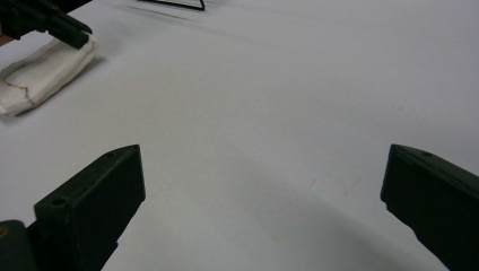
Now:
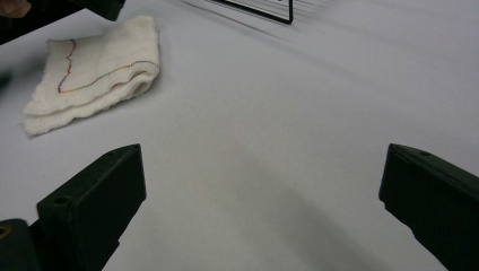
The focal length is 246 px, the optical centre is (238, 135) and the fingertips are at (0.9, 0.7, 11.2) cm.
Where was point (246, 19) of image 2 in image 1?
[167, 11]
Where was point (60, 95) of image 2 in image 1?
[9, 89]
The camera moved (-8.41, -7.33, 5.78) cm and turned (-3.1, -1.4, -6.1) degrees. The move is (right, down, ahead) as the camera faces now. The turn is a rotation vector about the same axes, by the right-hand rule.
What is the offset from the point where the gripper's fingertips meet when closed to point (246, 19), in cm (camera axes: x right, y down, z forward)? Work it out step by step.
In image 1: (167, 11)
Lens distortion: small
Without the rotation = (167, 11) rotated by (3.1, 1.4, 6.1) degrees = (186, -12)
Shift in x = 186 - 246 = -60 px
Pixels from centre = 186 - 238 = -52 px
Depth = (focal length * move right - pixels from centre * move ahead) / shift = (246 * (-8.41) - (-52) * 5.78) / (-60) = (-2068.86 - (-300.56)) / (-60) = -1768.3 / (-60) = 29.5 cm
Right of the camera = (x - centre x) * depth / focal length = (246 - 238) * 29.5 / 246 = 1.0 cm
Down from the camera = (y - centre y) * depth / focal length = (19 - 135) * 29.5 / 246 = -13.9 cm
Offset = (right, down, depth) - fingertips = (1.0, -13.9, 29.5) - (0.9, 0.7, 11.2) = (0.1, -14.6, 18.3) cm
Between the fingers? no
